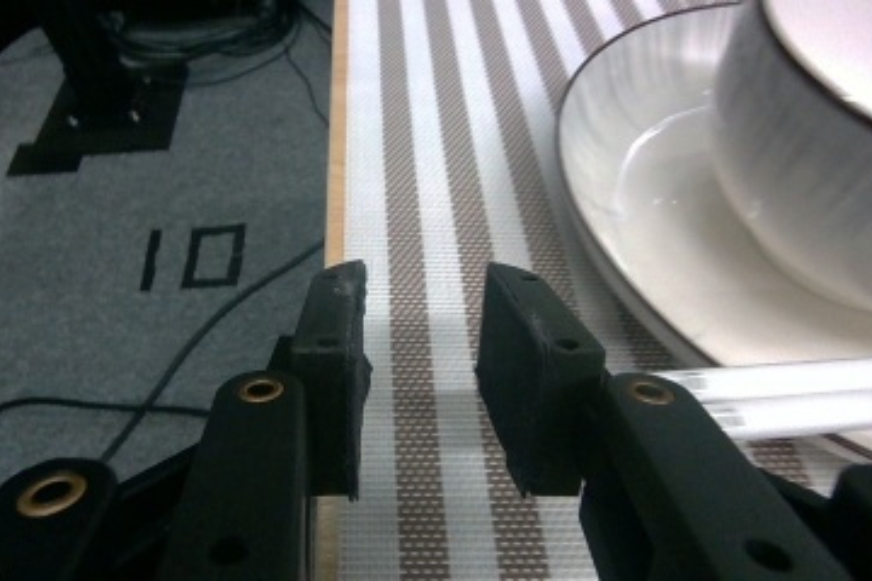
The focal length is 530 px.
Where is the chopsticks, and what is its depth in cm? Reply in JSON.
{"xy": [795, 395], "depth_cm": 8.9}
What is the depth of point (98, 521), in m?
0.055
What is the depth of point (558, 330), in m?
0.080
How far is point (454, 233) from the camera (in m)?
0.176
